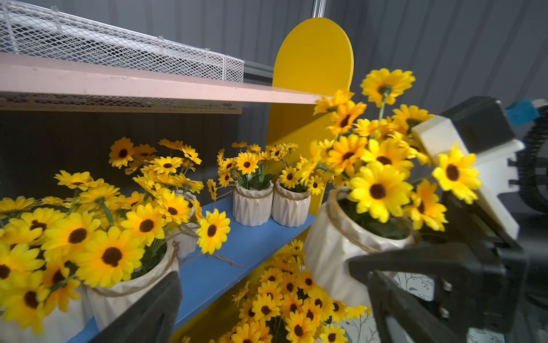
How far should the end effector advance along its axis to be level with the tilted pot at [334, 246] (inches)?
approximately 2.0 inches
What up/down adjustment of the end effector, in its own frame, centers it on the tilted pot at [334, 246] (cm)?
3.4 centimetres down
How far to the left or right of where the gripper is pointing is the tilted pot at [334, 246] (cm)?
4.9 centimetres right
